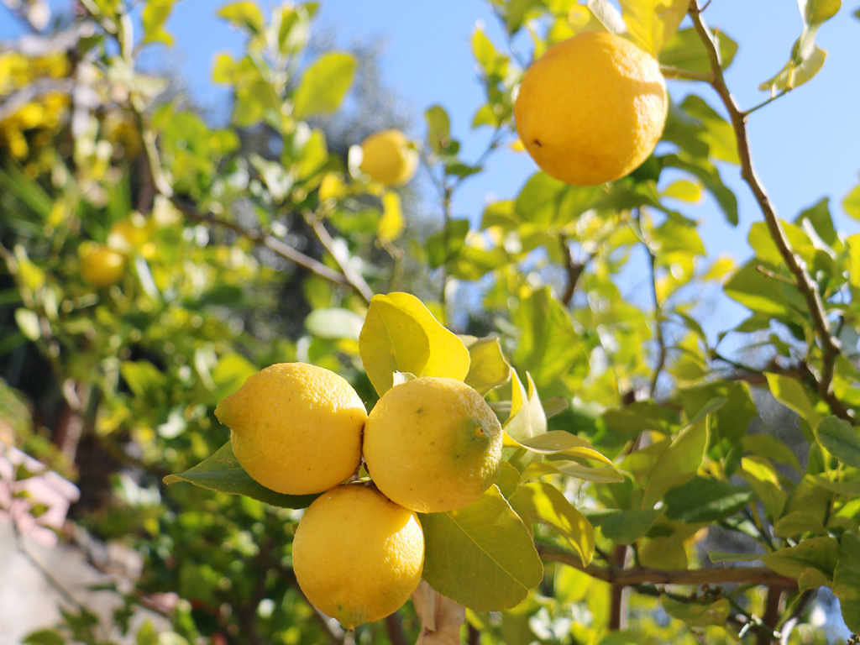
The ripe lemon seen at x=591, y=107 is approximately 0.07 m in width.
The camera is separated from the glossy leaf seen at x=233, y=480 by 0.36 m.
